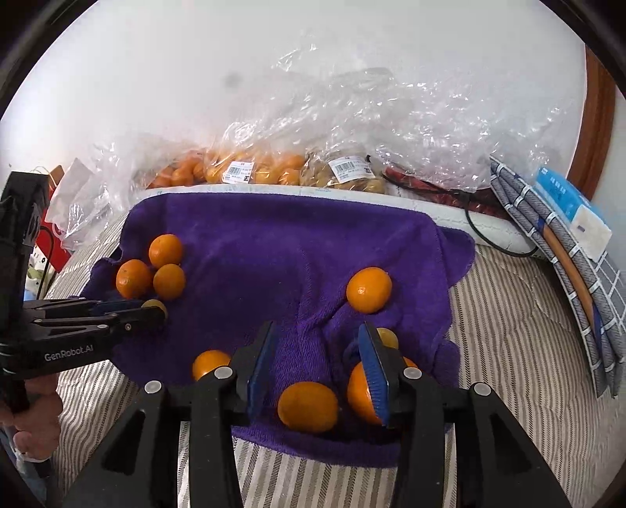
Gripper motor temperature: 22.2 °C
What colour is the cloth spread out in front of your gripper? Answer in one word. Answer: Purple
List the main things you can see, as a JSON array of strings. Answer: ["robot grippers", "orange fruit", "cloth", "clear plastic bags", "striped fabric surface", "folded checked fabric", "black cable", "person's hand"]
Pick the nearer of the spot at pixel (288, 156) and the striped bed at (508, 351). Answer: The striped bed at (508, 351)
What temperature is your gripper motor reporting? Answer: 22.2 °C
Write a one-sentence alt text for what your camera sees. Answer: Black robot grippers reach over a cloth scattered with round orange fruit, with clear plastic bags of more fruit behind it.
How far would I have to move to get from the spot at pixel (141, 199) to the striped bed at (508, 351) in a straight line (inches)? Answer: 19.1 inches
